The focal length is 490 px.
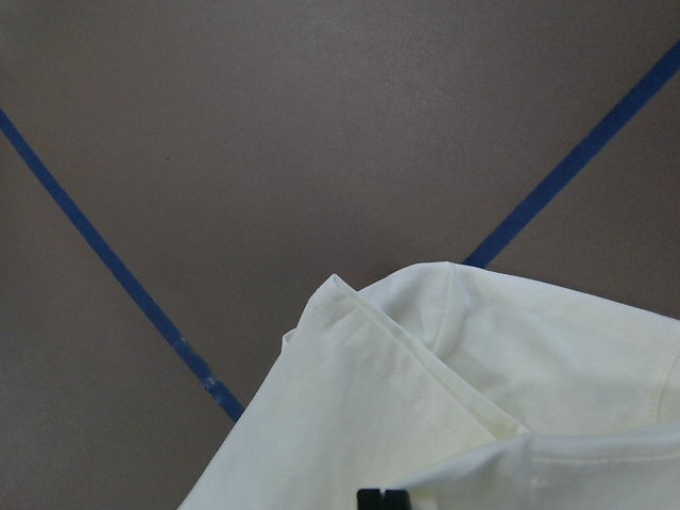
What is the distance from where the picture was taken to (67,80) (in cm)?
35.1

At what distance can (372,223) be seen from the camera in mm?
273

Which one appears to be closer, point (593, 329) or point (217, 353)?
point (593, 329)

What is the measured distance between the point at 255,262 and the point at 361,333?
3.06 inches

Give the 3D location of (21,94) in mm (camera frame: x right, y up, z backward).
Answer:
(-236, 118, -362)

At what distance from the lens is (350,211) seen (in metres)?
0.278

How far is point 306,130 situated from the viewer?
0.963 ft

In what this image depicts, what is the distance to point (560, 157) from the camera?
250 millimetres

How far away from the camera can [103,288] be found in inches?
12.57

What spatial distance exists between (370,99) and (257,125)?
7.2 centimetres

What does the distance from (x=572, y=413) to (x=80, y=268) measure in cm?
30.5

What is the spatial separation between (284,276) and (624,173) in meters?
0.185

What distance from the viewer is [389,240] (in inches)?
10.55

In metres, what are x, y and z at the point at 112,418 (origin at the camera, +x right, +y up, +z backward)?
(-0.142, -0.102, -0.304)

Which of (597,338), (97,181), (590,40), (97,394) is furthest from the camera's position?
(97,181)

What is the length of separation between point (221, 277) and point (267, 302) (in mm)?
34

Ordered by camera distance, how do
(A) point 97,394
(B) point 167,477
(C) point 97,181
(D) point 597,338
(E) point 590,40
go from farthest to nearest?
(C) point 97,181
(A) point 97,394
(B) point 167,477
(E) point 590,40
(D) point 597,338

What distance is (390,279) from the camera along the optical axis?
0.853 feet

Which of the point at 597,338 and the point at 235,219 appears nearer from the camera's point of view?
the point at 597,338

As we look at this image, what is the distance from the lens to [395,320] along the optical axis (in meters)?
0.256

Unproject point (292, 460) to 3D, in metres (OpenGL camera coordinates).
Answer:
(-0.026, -0.112, -0.265)

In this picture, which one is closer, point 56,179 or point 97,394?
point 97,394

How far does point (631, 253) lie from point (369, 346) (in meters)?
0.135
